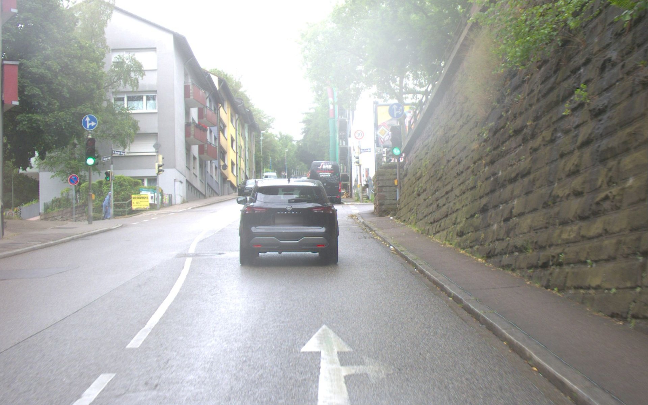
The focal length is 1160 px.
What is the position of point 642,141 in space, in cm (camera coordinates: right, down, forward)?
(323, -57, 1164)

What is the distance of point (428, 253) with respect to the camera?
23.3 meters

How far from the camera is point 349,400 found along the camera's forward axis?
27.6 feet

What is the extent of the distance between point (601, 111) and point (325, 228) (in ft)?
25.0

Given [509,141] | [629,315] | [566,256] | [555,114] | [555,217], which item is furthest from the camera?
[509,141]

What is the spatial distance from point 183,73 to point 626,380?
227 feet

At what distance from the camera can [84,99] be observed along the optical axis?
5113 centimetres

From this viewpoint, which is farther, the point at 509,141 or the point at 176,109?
the point at 176,109

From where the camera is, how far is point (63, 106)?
162ft

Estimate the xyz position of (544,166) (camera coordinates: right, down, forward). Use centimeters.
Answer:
(325, -45, 1682)

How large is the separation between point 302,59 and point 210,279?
28.7m

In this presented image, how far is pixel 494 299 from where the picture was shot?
14198mm

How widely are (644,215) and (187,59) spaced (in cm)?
6834

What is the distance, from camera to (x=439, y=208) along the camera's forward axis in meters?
30.4

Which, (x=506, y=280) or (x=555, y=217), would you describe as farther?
(x=506, y=280)

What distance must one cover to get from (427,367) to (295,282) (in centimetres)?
821

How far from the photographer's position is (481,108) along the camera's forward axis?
22.4 m

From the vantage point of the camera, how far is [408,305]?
48.0 ft

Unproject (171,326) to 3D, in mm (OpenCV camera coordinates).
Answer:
(-1663, 1410, 12778)

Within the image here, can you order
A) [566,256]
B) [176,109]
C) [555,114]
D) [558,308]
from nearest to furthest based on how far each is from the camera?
[558,308] → [566,256] → [555,114] → [176,109]

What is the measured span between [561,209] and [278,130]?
21.6ft

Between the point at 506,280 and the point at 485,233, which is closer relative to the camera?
the point at 506,280

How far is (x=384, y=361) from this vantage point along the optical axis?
33.5 feet
